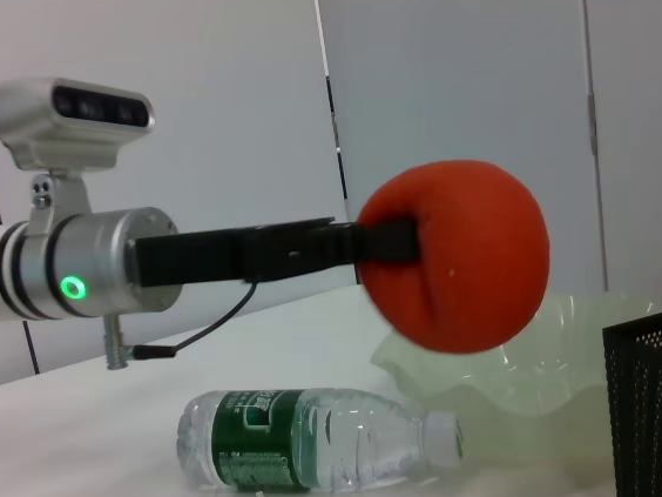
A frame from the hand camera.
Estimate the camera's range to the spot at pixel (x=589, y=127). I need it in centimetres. About 57.0 centimetres.
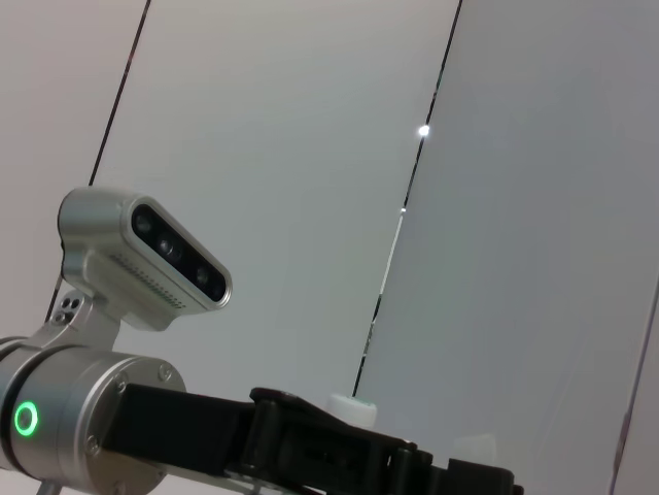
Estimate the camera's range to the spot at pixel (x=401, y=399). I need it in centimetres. About 78.8 centimetres.
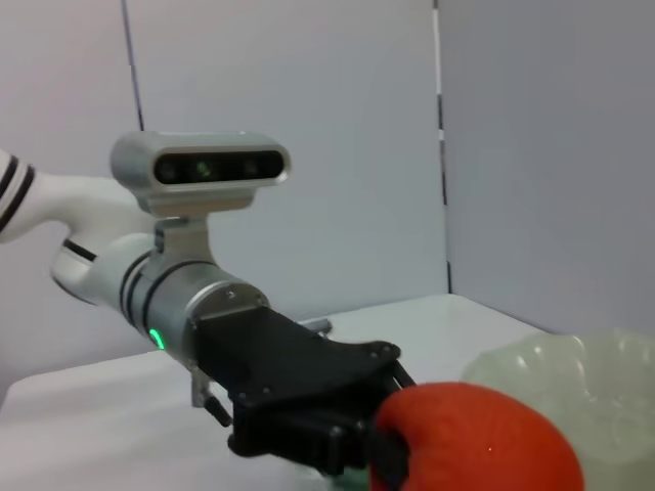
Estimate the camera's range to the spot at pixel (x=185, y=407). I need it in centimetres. About 62.0 centimetres.
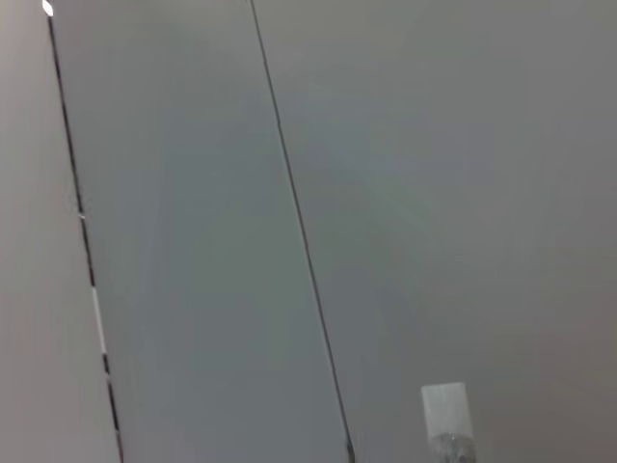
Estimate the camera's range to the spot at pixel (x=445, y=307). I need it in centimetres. About 40.4 centimetres.
